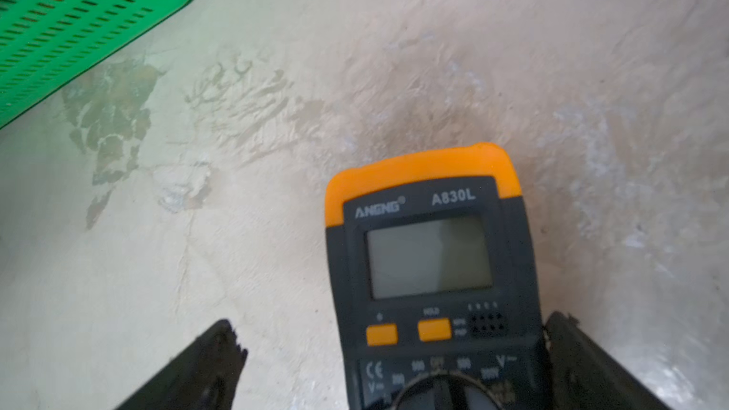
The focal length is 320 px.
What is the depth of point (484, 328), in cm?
9.1
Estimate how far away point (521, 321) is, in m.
0.089
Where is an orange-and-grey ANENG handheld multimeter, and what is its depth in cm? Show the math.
Position in the image: (430, 250)
Edge pixels: (335, 308), (536, 279)
Span in the image = √((536 - 335)² + (308 - 279)²) = 203 px
Actual span ≈ 6.1 cm
Depth = focal length · actual span / span in the image = 320 · 6.1 / 203 = 9.6 cm
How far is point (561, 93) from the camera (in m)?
0.127
